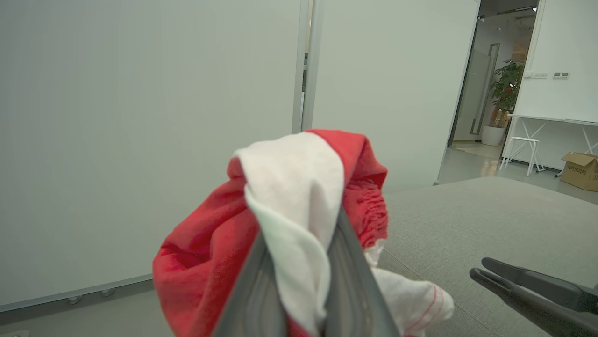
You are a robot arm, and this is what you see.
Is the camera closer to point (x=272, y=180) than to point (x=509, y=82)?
Yes.
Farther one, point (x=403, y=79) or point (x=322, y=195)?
point (x=403, y=79)
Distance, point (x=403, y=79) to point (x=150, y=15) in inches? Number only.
38.3
